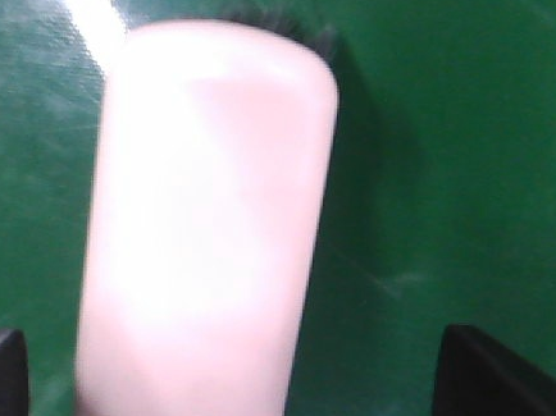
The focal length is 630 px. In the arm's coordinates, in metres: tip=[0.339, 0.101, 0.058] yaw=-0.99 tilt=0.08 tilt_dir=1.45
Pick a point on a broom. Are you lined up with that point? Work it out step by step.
Broom: pixel (201, 289)
Spot straight below the gripper: (232, 376)
Offset right in the picture ≈ -0.006 m
Offset up in the picture ≈ 0.022 m
Picture right, in the arm's axes = (cos(yaw), sin(yaw)) = (cos(-0.99), sin(-0.99)) = (0.549, -0.836)
Picture up, in the arm's axes = (-sin(yaw), cos(yaw)) = (0.836, 0.549)
Move = offset right × picture right + offset up × picture up = -0.006 × (0.549, -0.836) + 0.022 × (0.836, 0.549) = (0.015, 0.017) m
Goal = tip + move = (0.339, 0.101) + (0.015, 0.017) = (0.354, 0.118) m
Length of the move = √(0.015² + 0.017²) = 0.023 m
Lined up (within 0.02 m)? 0.023 ≥ 0.02, so no
